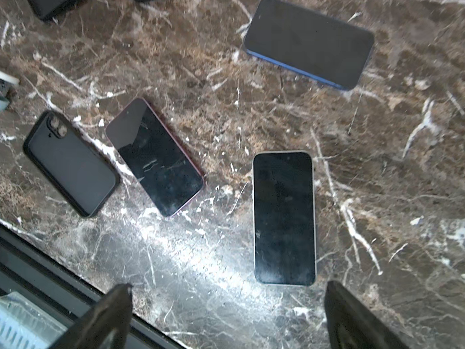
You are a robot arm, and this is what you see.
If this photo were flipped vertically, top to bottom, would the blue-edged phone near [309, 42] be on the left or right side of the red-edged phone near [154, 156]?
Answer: right
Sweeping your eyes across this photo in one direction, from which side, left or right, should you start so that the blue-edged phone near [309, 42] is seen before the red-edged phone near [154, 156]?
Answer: right
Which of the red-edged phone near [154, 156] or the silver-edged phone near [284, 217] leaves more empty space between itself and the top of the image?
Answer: the silver-edged phone
